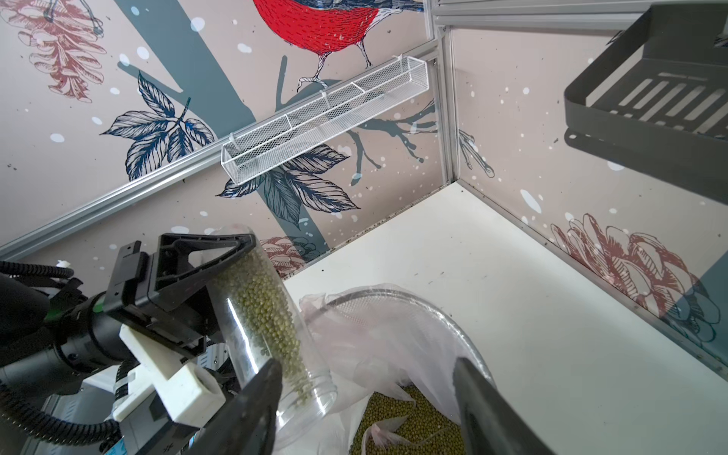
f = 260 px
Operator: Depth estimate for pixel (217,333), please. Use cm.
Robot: 23.9 centimeters
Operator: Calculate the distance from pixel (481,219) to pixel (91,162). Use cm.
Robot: 85.8 centimeters
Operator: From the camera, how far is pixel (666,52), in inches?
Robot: 10.7 inches
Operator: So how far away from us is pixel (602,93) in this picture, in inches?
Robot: 11.8 inches
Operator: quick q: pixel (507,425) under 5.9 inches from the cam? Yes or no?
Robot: yes
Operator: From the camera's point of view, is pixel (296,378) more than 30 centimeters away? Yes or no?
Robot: no
